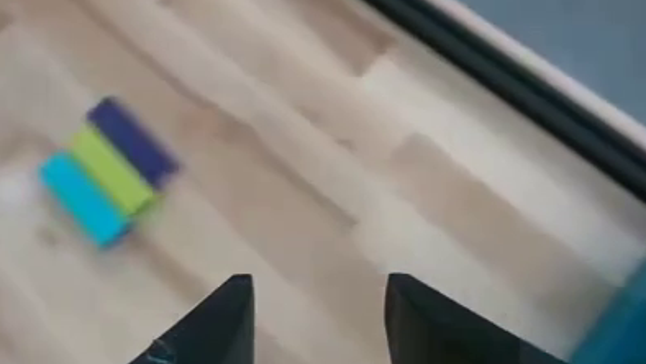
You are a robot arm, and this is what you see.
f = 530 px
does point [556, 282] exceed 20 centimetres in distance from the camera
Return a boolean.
true

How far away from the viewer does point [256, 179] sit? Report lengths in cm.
36.2 centimetres

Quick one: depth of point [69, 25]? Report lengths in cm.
41.0 centimetres

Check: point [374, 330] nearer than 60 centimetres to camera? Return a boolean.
true

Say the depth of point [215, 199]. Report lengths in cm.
35.8 centimetres

